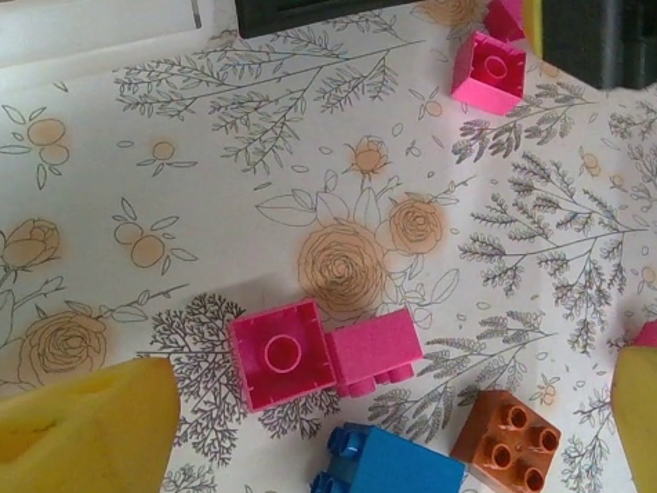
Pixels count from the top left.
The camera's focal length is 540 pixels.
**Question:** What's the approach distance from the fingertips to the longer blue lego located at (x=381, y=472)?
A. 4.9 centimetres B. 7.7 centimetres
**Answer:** A.

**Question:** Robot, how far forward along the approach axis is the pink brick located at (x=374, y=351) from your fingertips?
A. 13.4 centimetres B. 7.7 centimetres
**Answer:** B.

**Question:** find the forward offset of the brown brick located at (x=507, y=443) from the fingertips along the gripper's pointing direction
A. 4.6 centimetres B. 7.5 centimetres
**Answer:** B.

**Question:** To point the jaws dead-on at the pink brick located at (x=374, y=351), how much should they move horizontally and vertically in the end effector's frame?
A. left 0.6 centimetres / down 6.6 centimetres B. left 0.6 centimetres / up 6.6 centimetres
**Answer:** A.

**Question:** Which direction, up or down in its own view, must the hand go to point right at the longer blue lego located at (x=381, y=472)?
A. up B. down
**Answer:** B.

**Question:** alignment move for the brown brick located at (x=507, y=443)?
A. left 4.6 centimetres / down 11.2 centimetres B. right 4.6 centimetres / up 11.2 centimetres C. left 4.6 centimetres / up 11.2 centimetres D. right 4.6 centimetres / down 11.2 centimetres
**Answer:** D.

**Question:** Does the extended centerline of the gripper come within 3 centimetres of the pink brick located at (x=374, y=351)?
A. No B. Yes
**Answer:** A.

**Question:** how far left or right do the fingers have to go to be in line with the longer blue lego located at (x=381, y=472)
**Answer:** left 0.3 centimetres

